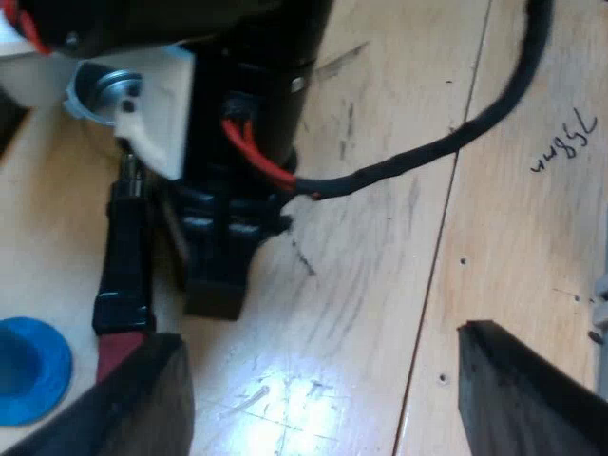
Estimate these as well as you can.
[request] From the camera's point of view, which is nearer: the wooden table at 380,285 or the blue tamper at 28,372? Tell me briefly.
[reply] The blue tamper sits closer.
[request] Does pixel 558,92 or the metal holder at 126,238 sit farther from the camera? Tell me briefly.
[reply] My answer is pixel 558,92.
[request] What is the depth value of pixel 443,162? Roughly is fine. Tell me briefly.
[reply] It's about 0.36 meters away.
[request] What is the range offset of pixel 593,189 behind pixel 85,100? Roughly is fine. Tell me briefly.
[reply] Close to 0.05 meters.
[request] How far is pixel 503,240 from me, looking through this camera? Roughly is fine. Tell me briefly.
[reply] That's 0.34 meters.
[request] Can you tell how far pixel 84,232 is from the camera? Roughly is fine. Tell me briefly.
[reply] That's 0.31 meters.
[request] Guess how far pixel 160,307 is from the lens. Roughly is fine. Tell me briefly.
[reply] Close to 0.30 meters.
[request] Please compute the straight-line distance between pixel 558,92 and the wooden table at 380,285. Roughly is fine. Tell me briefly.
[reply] Somewhere around 0.19 meters.
